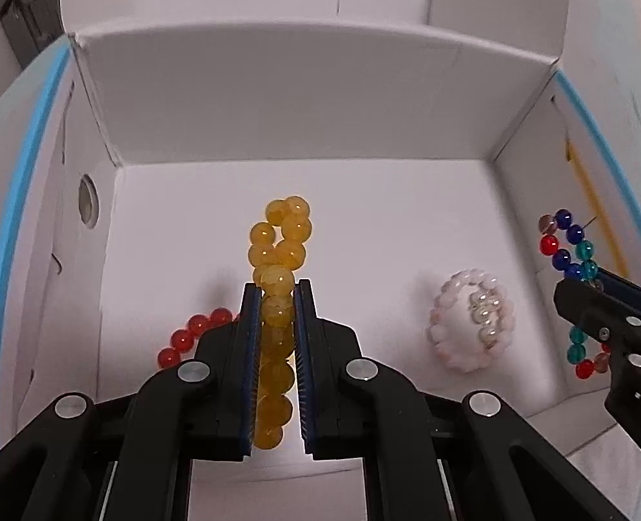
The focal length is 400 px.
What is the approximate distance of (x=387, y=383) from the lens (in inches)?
3.08

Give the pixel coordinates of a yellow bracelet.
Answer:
(279, 256)

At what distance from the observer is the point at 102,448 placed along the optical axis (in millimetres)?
63

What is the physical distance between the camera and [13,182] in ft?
0.41

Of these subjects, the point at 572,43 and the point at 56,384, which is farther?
the point at 572,43

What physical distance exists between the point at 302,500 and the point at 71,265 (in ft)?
0.62

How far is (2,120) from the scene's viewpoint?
277mm

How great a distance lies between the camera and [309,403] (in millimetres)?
78

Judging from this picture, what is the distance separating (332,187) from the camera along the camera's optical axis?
0.966ft

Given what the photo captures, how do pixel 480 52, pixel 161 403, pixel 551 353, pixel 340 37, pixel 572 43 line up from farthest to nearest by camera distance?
pixel 572 43 > pixel 551 353 > pixel 480 52 > pixel 340 37 > pixel 161 403

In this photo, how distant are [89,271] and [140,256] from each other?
4.0 cm

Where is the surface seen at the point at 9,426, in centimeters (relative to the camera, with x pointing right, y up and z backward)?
(-11.1, -6.8, -10.4)

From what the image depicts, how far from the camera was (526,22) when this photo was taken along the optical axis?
0.26 m

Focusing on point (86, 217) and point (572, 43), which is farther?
point (572, 43)

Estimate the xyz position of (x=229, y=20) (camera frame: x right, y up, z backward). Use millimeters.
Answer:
(-47, 129, -181)

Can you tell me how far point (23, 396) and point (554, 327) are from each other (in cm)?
34.0

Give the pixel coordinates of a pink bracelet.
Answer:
[473,327]

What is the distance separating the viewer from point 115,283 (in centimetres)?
23.4

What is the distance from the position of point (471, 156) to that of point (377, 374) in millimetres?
300
